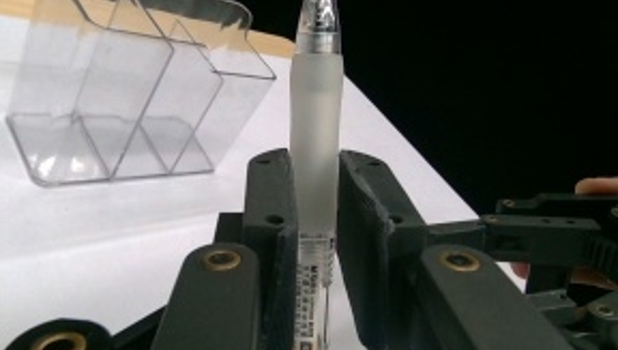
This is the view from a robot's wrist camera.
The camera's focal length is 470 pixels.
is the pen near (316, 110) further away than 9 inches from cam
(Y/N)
N.

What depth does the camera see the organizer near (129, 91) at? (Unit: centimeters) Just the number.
22.9

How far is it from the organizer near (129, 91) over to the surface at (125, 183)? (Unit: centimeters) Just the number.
7.2

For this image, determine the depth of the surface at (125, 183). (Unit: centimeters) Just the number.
27.9

